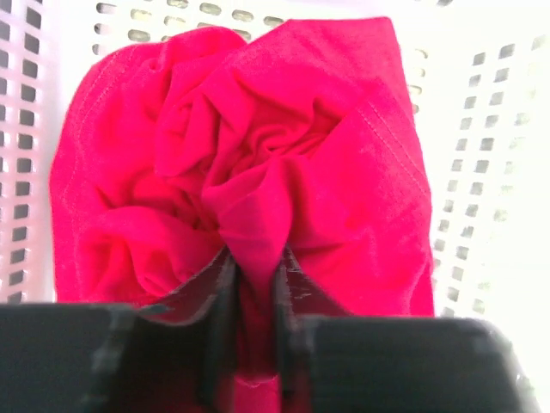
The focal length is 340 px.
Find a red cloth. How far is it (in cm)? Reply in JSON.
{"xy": [204, 139], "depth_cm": 13.9}
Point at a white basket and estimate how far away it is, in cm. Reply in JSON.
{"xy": [476, 55], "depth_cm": 16.2}
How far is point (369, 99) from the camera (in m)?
0.146
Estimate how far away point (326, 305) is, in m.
0.080
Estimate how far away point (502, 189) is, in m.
0.145
